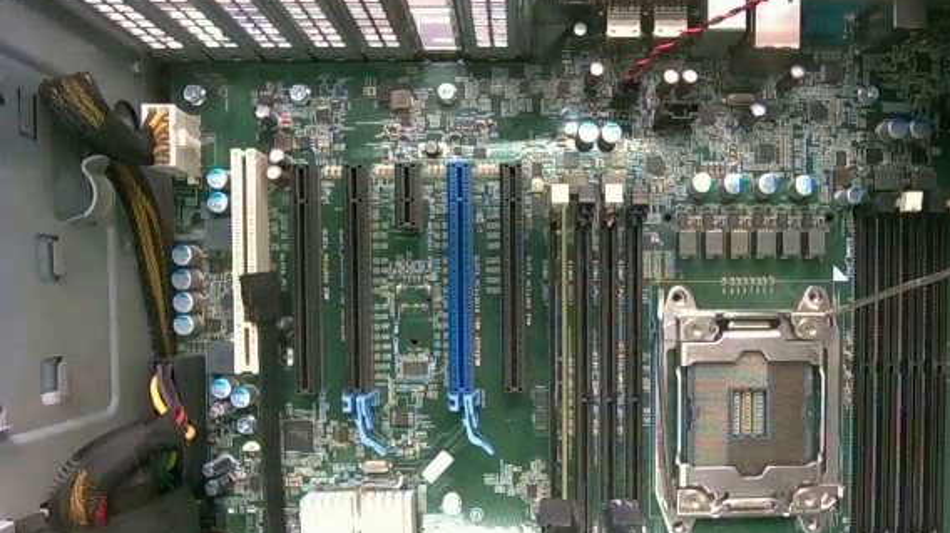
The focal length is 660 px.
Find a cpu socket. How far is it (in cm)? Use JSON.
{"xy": [748, 378], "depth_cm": 26.6}
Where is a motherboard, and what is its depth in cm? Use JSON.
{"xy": [566, 278], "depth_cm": 26.4}
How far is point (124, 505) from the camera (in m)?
0.207
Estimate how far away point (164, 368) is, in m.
0.238
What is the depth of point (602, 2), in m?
0.249
